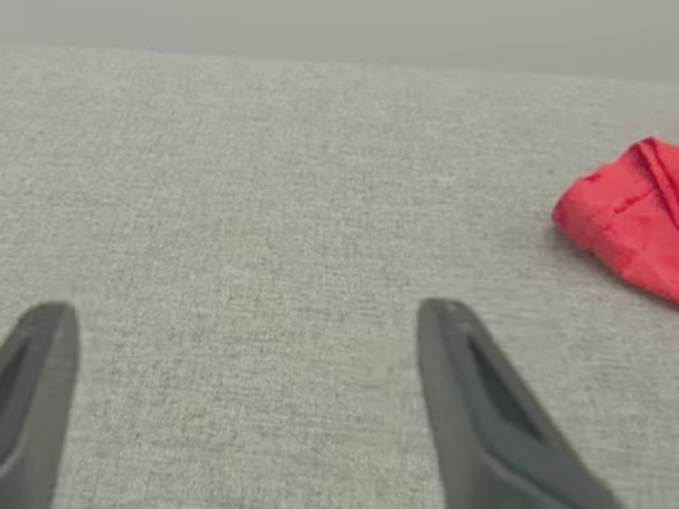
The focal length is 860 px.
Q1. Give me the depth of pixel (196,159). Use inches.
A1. It's roughly 12.4in from the lens.

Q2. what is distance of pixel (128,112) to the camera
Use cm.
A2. Roughly 34.5cm from the viewpoint.

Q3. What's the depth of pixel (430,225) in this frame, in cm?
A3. Pixel (430,225) sits about 29.0cm away.

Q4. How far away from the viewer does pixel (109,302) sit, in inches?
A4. Somewhere near 9.7in.

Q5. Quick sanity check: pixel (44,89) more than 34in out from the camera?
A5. No.

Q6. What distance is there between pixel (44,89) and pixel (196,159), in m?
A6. That's roughly 0.098m.

